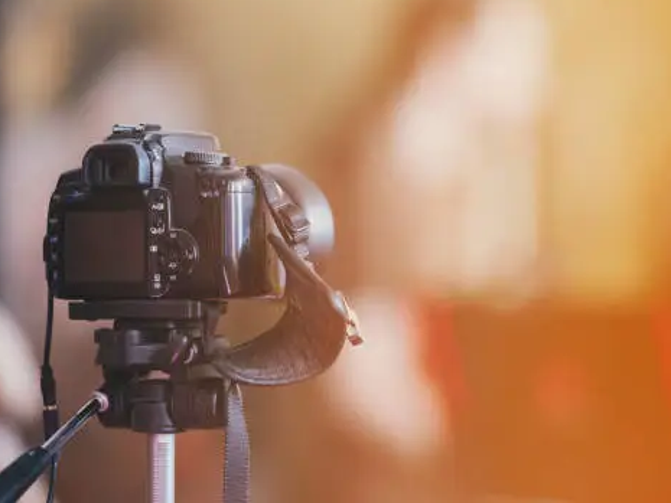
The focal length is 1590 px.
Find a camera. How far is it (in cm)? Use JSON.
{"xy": [176, 222], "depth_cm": 87.9}
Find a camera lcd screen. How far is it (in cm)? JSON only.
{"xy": [104, 247], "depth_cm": 87.5}
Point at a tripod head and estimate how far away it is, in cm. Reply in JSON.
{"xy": [159, 363], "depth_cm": 87.5}
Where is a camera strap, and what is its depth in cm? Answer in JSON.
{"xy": [300, 317], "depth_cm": 88.0}
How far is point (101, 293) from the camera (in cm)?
87.9
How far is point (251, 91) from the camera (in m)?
1.143
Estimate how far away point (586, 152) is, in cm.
104.8
